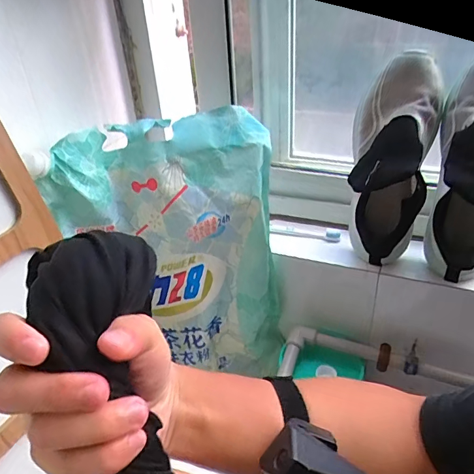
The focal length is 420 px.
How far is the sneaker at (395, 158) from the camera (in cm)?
54.6
